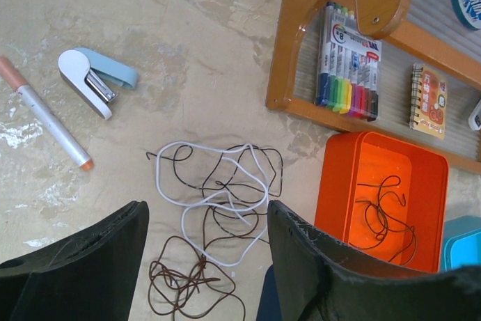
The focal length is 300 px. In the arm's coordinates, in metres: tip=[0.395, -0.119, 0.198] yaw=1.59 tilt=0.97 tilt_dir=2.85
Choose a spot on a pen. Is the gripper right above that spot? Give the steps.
Pen: pixel (3, 66)
Where the gripper would land: (143, 192)
Gap right in the image: about -0.126 m
Gap up in the image: about 0.112 m
Image right, in the arm's axes = (cos(yaw), sin(yaw)) = (cos(1.59), sin(1.59)) = (-0.019, 1.000)
Image up, in the arm's axes = (-sin(yaw), cos(yaw)) = (-1.000, -0.019)
Move = gap right * image right + gap up * image up = -0.126 * (-0.019, 1.000) + 0.112 * (-1.000, -0.019) = (-0.110, -0.128) m
Target = tip + move = (0.395, -0.119) + (-0.110, -0.128) = (0.285, -0.247) m
Length of the move = sqrt((-0.110)^2 + (-0.128)^2) = 0.169 m
Lined up (within 0.02 m)? 0.169 >= 0.02, so no
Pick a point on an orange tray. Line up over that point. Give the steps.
Orange tray: pixel (368, 157)
Where the gripper would land: (143, 192)
Gap right in the image: about 0.329 m
Gap up in the image: about 0.048 m
Image right, in the arm's axes = (cos(yaw), sin(yaw)) = (cos(1.59), sin(1.59)) = (-0.019, 1.000)
Image up, in the arm's axes = (-sin(yaw), cos(yaw)) = (-1.000, -0.019)
Move = gap right * image right + gap up * image up = 0.329 * (-0.019, 1.000) + 0.048 * (-1.000, -0.019) = (-0.054, 0.328) m
Target = tip + move = (0.395, -0.119) + (-0.054, 0.328) = (0.341, 0.209) m
Length of the move = sqrt((-0.054)^2 + 0.328^2) = 0.332 m
Lined up to begin with (within 0.02 m)? 0.332 >= 0.02, so no
